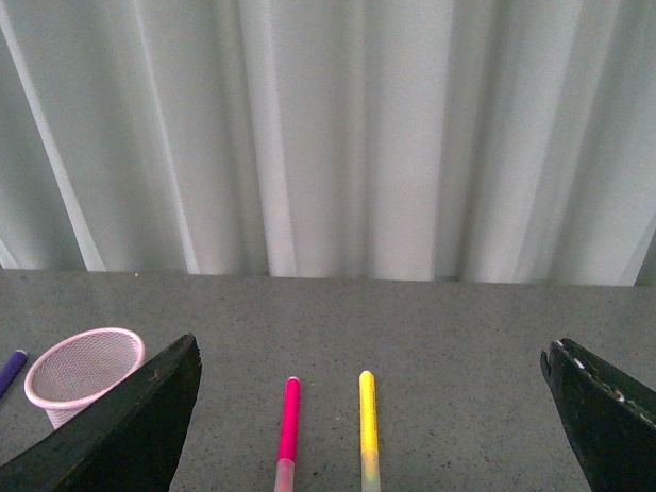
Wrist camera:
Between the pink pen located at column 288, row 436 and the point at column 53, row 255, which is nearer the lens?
the pink pen located at column 288, row 436

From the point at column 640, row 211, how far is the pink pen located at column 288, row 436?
537 mm

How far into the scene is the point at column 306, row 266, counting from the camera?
656 mm

